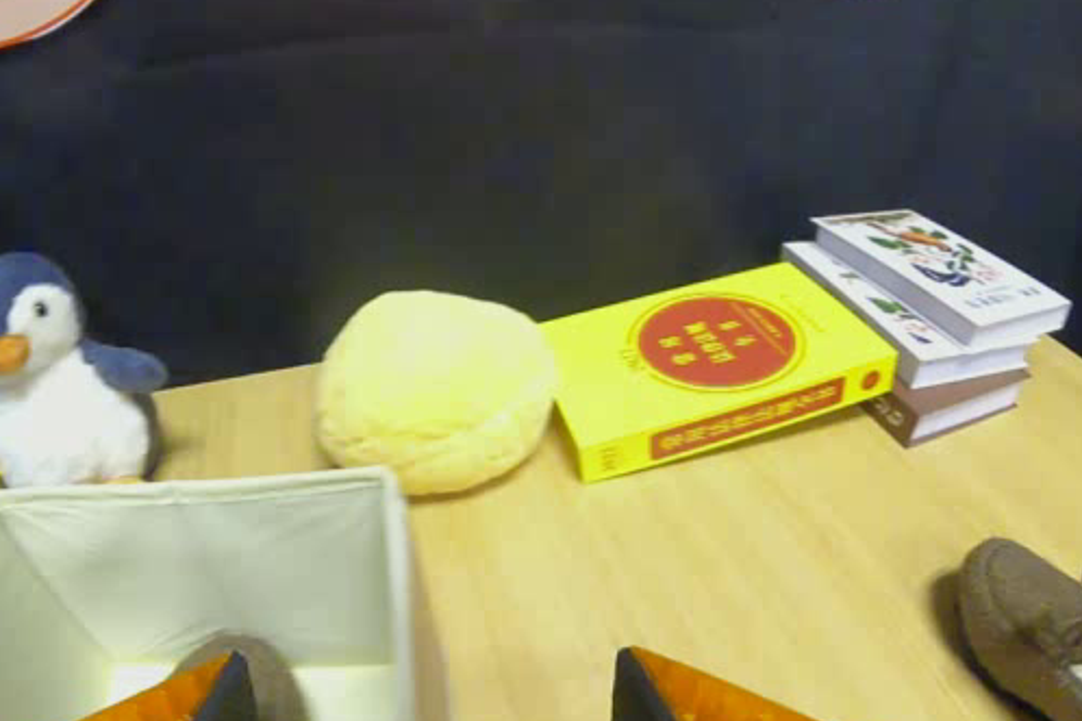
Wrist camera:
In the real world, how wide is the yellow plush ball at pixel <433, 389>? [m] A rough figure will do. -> Best guess: 0.15 metres.
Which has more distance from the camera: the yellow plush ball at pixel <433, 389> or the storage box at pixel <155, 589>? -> The yellow plush ball is deeper.
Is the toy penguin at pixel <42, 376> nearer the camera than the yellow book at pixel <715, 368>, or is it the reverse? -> The toy penguin, by the look of it.
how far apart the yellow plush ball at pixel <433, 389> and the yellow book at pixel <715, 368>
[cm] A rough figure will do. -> Roughly 22 centimetres.
